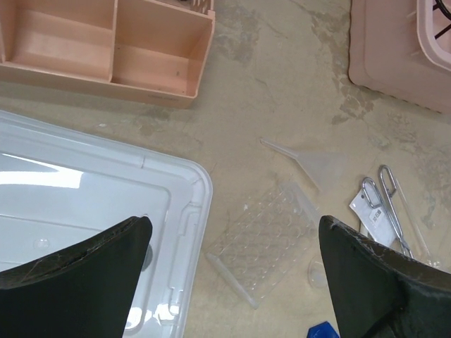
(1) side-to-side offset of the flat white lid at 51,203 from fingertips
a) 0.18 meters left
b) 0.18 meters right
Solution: a
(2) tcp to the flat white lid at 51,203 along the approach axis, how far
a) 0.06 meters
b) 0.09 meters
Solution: b
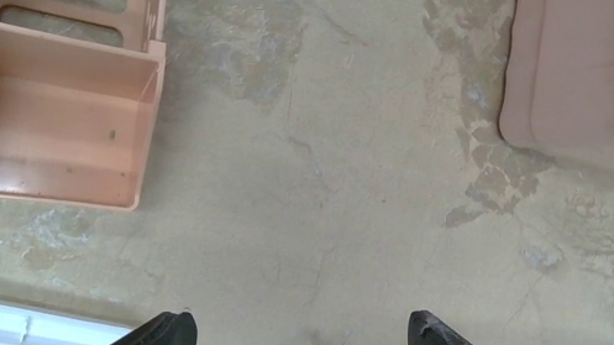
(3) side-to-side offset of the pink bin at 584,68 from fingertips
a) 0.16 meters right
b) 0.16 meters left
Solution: a
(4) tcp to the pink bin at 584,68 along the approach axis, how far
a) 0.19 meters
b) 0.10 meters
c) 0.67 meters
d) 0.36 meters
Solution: a
